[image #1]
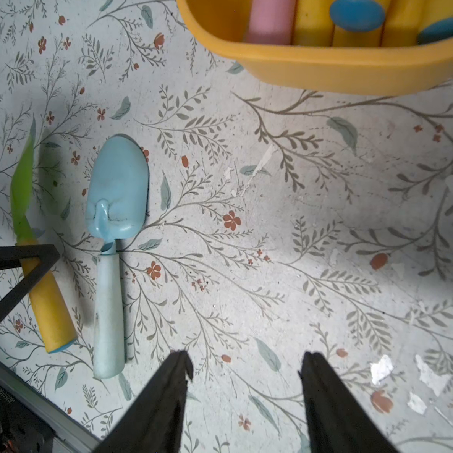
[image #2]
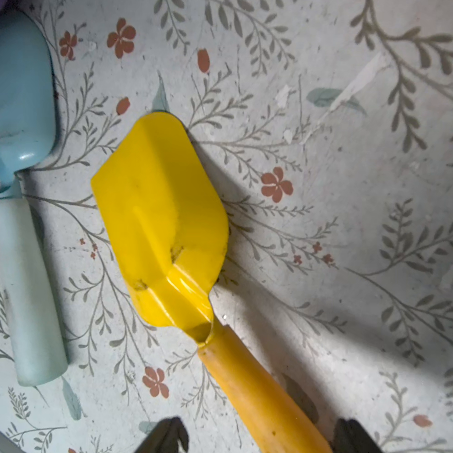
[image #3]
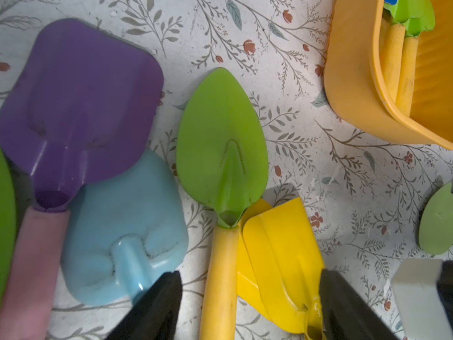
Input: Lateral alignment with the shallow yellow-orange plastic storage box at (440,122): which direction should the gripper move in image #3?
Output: right
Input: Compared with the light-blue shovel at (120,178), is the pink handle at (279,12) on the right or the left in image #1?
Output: right
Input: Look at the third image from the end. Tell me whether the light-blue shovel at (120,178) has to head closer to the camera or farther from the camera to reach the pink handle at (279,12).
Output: closer
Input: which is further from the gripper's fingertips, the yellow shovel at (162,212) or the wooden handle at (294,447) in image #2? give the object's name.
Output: yellow shovel
